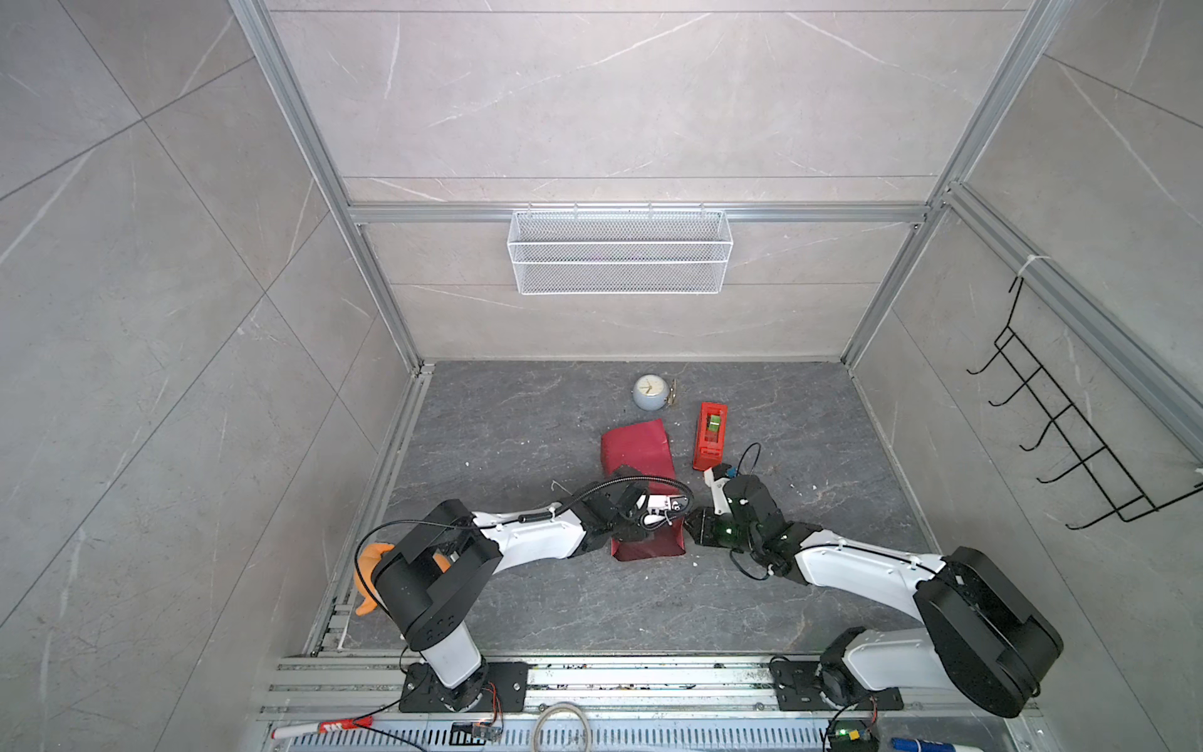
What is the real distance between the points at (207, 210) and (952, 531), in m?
1.385
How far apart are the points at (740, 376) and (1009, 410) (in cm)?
54.4
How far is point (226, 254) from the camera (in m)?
0.672
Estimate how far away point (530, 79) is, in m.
0.761
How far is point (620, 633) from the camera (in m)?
0.808
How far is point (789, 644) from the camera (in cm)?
79.8
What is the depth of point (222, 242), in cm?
66.3
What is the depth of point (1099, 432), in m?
0.640
